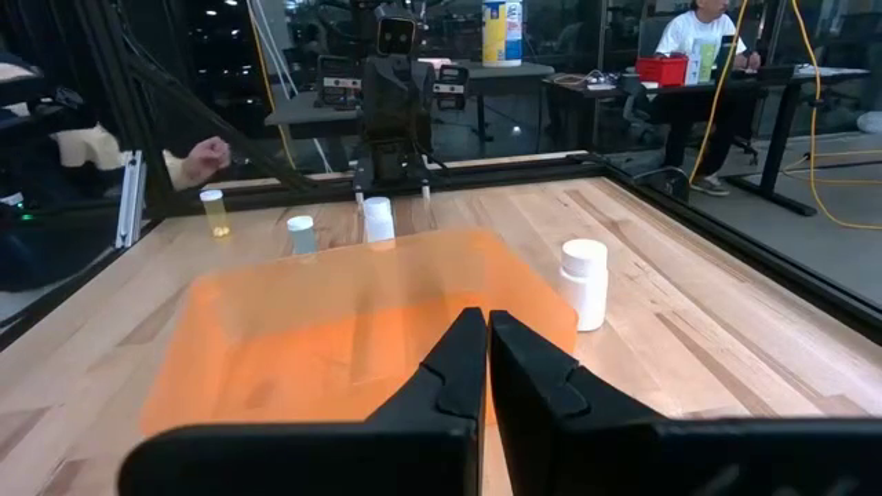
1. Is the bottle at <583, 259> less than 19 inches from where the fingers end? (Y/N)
Y
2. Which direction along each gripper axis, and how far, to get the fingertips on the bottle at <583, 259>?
right: 3.7 inches / down: 3.0 inches / forward: 9.1 inches
